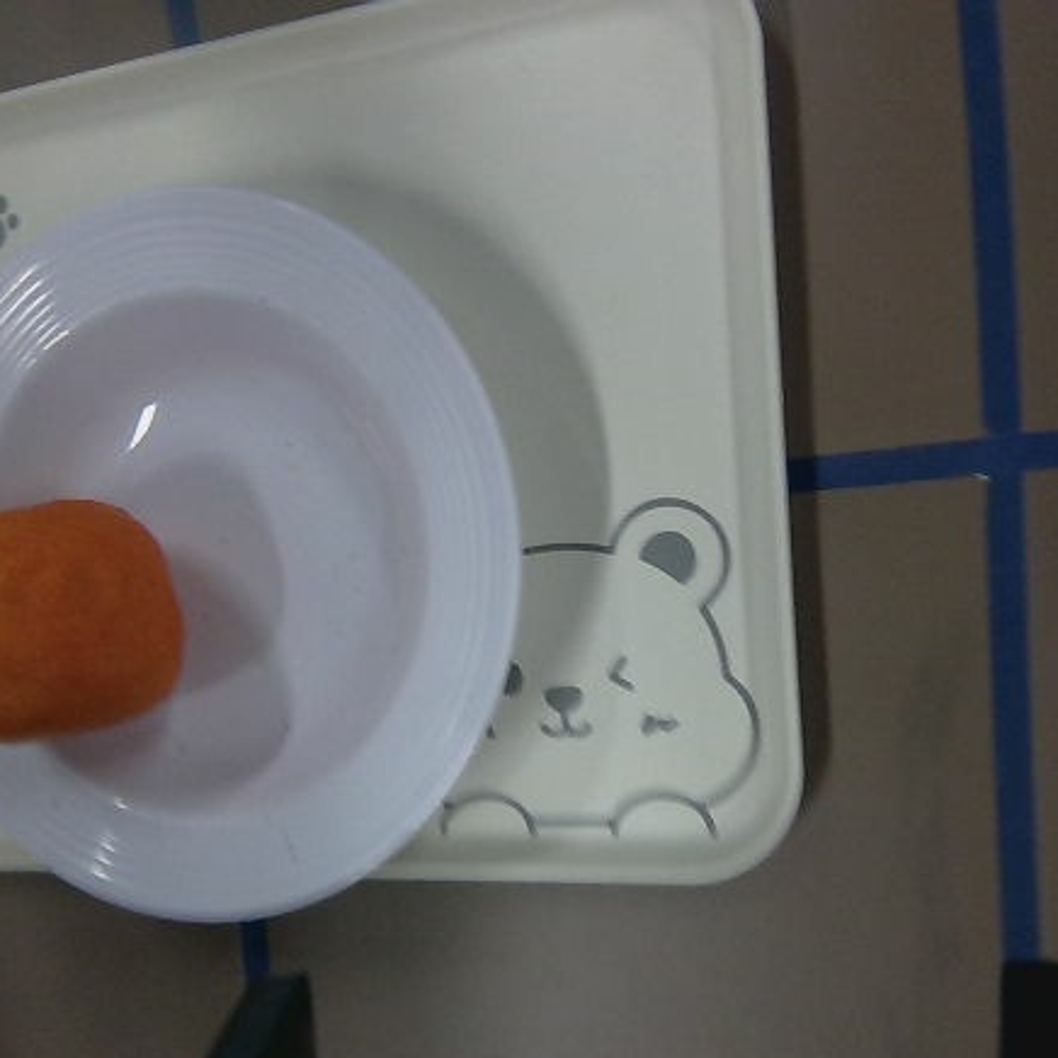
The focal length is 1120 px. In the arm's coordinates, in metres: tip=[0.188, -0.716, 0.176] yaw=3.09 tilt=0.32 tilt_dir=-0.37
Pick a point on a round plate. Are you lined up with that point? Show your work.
Round plate: at (207, 362)
Where the gripper would land: (790, 789)
Gap right in the image ≈ -0.182 m
Gap up in the image ≈ 0.133 m
Image right, in the arm's axes = (cos(yaw), sin(yaw)) = (cos(3.09), sin(3.09)) = (-0.999, 0.052)
Image up, in the arm's axes = (-sin(yaw), cos(yaw)) = (-0.052, -0.999)
Move = gap right × image right + gap up × image up = -0.182 × (-0.999, 0.052) + 0.133 × (-0.052, -0.999) = (0.175, -0.142) m
Goal = tip + move = (0.188, -0.716) + (0.175, -0.142) = (0.363, -0.858) m
Length of the move = √(0.175² + (-0.142)²) = 0.225 m
Lined up (within 0.02 m)? 0.225 ≥ 0.02, so no
